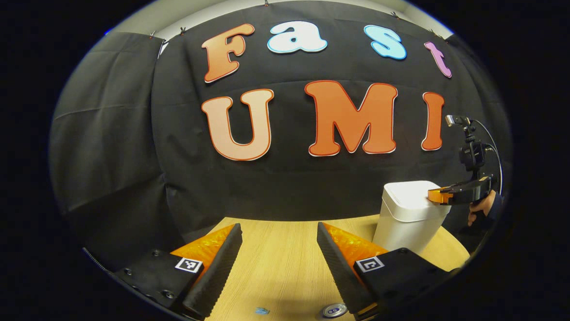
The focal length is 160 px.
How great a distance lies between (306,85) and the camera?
47.5cm

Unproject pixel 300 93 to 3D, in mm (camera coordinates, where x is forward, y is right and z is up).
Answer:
(493, 56, 262)

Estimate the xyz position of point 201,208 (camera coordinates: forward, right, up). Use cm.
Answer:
(65.7, -40.9, -27.2)

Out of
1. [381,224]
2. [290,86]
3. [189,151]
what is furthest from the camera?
[189,151]

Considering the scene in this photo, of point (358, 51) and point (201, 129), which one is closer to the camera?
point (358, 51)

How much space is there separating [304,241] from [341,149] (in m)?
0.409

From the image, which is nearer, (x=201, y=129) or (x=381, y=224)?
(x=381, y=224)

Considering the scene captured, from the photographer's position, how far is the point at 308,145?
54.1cm

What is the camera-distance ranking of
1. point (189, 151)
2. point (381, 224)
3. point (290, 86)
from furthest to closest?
point (189, 151) → point (290, 86) → point (381, 224)

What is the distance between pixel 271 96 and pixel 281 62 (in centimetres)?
15.7

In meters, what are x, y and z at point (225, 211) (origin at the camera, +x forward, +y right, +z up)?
(0.690, -0.291, -0.289)

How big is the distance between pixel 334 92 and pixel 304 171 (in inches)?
13.41

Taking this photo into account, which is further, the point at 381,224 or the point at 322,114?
the point at 322,114

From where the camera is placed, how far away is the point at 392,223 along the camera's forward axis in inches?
11.42

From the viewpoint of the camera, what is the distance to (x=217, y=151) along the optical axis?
2.001 feet

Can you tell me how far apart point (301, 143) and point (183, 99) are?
589mm

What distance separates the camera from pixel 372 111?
0.461 m

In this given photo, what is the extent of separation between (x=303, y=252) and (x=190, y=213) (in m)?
0.571

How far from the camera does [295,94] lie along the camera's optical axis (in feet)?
1.629

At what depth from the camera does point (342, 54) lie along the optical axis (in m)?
0.417

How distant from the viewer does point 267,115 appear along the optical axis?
1.748 ft

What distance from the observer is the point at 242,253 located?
449 mm

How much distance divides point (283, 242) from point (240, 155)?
420 mm
